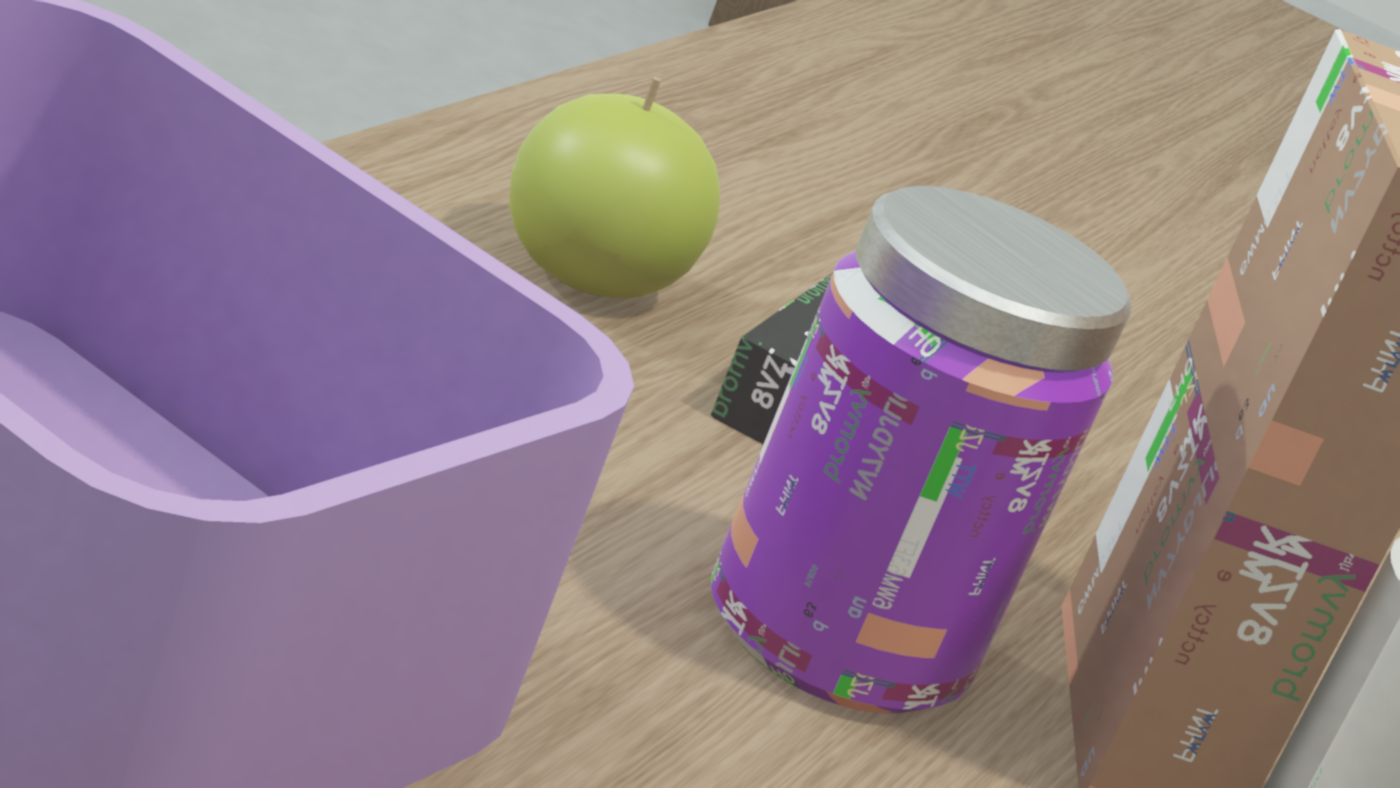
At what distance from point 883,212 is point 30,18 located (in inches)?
8.16

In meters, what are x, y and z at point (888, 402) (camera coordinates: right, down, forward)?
(0.043, 0.002, 0.615)

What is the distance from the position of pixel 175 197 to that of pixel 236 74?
2.363m

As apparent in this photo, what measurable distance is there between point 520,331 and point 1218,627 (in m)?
0.178

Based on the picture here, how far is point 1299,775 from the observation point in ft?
2.084

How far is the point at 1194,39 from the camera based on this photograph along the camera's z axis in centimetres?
130.9

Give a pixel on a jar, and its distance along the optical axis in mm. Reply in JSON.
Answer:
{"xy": [919, 450], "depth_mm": 616}

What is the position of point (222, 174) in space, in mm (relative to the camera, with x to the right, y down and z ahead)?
(-112, -51, 630)

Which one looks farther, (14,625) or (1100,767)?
(1100,767)

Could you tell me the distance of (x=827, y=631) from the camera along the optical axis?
639 mm

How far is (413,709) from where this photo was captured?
54.9 cm

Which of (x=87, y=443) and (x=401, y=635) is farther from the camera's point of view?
(x=87, y=443)

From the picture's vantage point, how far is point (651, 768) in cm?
60.2

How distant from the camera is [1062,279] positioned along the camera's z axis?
2.055ft

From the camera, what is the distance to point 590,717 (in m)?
0.611

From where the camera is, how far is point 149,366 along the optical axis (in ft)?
2.153

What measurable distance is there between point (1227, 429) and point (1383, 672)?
0.143 metres
